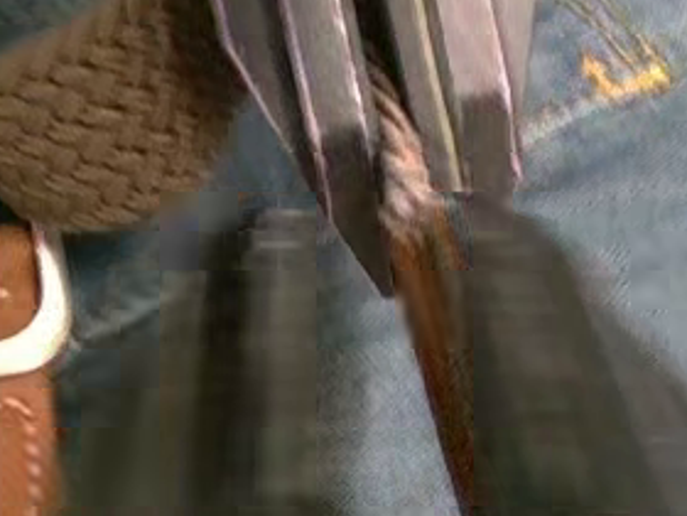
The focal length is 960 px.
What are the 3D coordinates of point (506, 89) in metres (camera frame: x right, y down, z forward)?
(0.020, -0.021, 0.118)

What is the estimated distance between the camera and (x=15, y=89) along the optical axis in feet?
0.46

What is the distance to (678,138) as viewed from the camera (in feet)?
0.66

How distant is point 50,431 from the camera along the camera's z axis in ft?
0.53

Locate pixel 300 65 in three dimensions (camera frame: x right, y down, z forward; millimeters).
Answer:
(-5, -23, 113)

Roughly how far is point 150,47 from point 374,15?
3.6cm

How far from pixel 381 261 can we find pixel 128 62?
1.85 inches

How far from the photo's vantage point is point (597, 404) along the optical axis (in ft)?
0.23

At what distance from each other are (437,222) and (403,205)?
0.03 metres

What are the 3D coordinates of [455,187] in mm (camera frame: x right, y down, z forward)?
(14, -9, 119)

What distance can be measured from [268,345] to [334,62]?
4.8 centimetres

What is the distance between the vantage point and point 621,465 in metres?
0.07

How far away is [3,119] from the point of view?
14.2 cm

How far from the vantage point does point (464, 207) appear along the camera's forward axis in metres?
0.09

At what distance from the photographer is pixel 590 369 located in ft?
0.24

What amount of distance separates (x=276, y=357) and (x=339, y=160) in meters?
0.05

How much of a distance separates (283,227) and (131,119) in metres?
0.06

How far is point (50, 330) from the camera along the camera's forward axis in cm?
16.1
